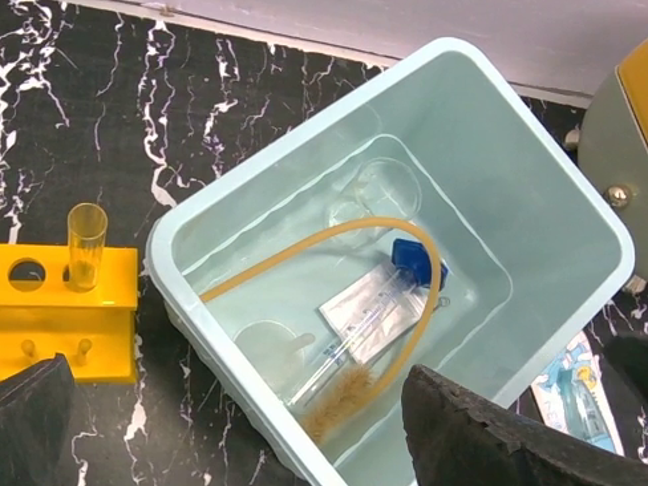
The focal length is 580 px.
find the forward offset of the tub at (513, 141) from the fingertips along the approach axis
Answer in cm.
27.7 centimetres from the fingertips.
Which side of the fingers is the tub at (513, 141) on, and how far over (cm)?
Around 20.0 centimetres to the right.
